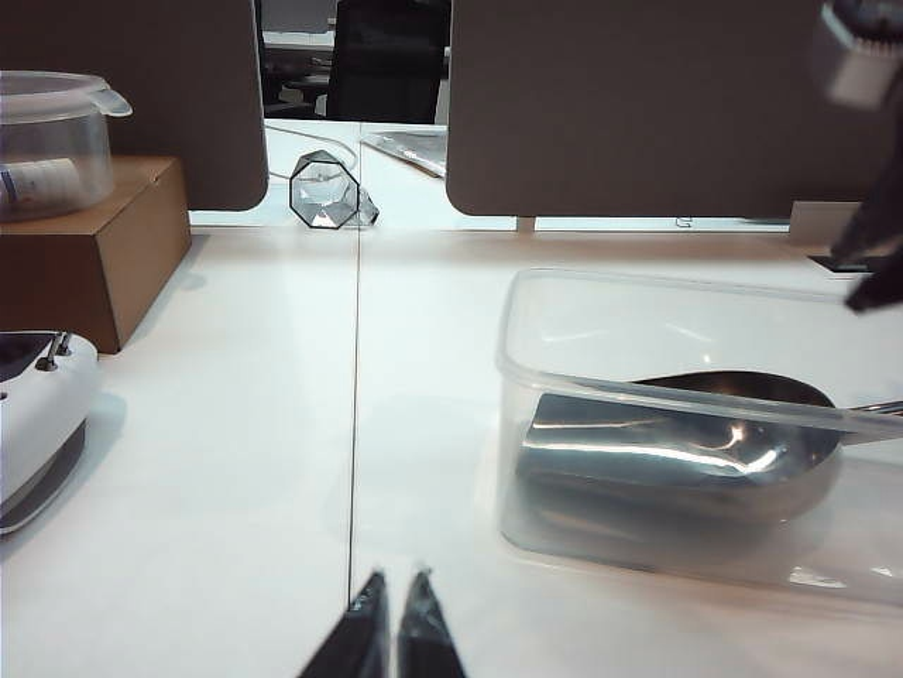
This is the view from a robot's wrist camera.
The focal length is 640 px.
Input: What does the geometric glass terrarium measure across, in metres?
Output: 0.086 m
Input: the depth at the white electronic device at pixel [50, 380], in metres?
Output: 0.327 m
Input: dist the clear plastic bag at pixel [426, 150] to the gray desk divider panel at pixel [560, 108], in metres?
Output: 0.432 m
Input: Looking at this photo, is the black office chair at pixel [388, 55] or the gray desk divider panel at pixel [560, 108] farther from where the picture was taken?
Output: the black office chair
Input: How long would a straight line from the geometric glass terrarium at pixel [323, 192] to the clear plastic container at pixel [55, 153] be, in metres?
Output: 0.301 m
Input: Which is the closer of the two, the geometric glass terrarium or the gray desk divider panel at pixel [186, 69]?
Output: the gray desk divider panel
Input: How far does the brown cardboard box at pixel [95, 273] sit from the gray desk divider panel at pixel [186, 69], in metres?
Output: 0.278 m
